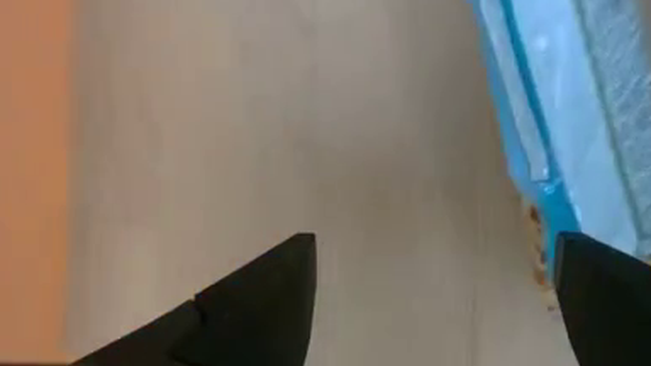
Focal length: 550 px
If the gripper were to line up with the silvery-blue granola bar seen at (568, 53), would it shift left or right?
right
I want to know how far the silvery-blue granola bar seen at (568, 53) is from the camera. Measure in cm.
12.8
